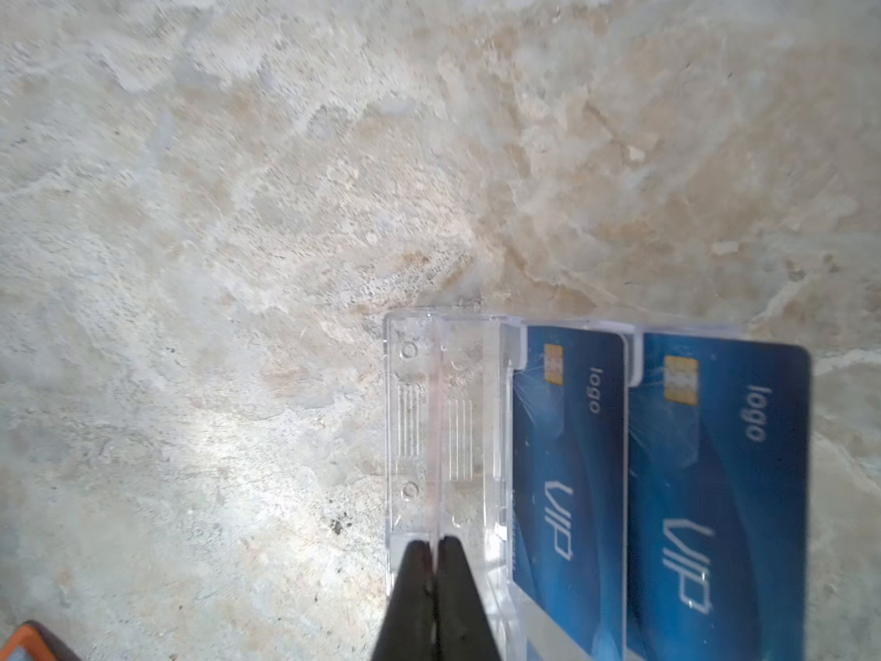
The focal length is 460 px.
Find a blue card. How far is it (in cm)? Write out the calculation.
Pixel: (571, 393)
Opposite edges: (569, 328), (569, 636)
Apparent size = 636 - 328 = 308 px
Real size ≈ 8.7 cm
Depth = focal length * real size / apparent size = 460 * 8.7 / 308 = 13.0 cm
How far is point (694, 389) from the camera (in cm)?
11.5
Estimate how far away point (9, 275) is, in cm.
23.4
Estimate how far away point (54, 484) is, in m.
0.236
